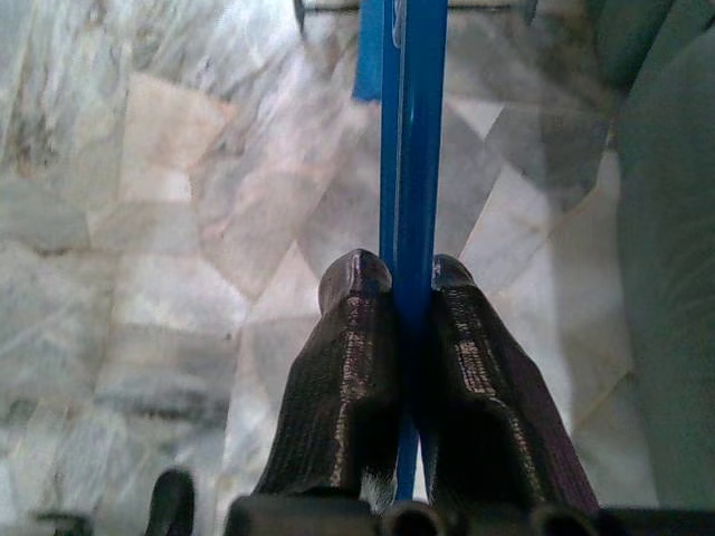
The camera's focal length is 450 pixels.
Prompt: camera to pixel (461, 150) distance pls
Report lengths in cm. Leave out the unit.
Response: 89.2

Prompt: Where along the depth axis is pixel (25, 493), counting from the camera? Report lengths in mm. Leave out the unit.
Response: 754

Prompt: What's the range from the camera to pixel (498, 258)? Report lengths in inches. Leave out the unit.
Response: 31.8

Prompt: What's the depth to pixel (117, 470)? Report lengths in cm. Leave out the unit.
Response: 74.6

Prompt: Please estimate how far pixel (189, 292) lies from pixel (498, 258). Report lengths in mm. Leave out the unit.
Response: 567

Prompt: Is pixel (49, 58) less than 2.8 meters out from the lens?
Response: Yes.

